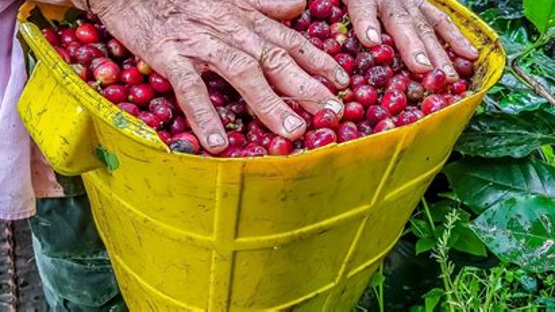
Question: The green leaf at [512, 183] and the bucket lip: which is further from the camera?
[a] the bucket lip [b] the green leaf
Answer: [b] the green leaf

